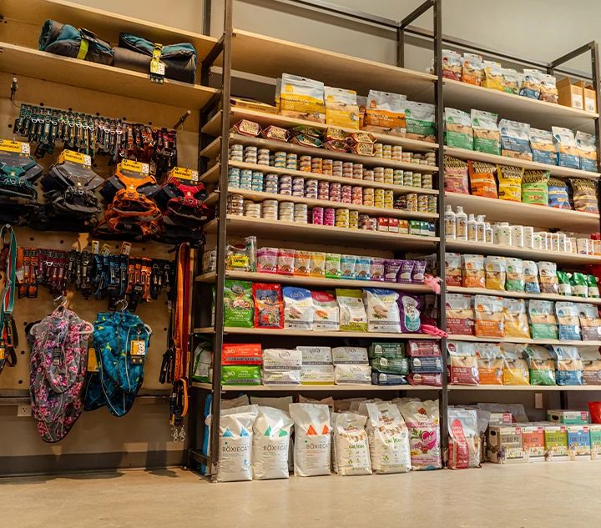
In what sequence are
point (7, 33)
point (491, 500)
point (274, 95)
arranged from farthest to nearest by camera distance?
point (274, 95), point (7, 33), point (491, 500)

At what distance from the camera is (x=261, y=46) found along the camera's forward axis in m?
4.53

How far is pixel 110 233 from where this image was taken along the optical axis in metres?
4.20

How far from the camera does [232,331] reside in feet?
13.6

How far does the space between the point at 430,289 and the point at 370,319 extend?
0.58m

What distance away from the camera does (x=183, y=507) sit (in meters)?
3.25

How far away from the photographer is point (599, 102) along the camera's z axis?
19.5ft

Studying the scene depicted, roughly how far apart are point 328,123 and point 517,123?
1932mm

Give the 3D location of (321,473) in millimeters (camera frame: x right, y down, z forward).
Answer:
(143, 1410, 4195)

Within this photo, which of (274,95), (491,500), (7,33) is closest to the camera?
(491,500)

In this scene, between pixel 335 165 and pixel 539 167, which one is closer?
pixel 335 165

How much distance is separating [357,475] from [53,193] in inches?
107

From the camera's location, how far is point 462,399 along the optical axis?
17.9ft

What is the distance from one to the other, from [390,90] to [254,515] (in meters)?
3.68

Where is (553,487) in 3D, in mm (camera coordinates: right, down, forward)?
(1632, 1446, 4031)

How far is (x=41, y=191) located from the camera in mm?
4195

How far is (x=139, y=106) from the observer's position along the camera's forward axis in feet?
15.1

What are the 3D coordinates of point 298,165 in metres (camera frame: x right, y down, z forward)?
(-0.02, -0.74, 4.66)

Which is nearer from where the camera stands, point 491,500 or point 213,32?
point 491,500

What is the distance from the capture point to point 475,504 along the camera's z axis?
350 centimetres

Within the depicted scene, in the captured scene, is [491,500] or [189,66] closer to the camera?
[491,500]

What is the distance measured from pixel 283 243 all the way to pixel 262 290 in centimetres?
74

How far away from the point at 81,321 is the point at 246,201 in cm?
137
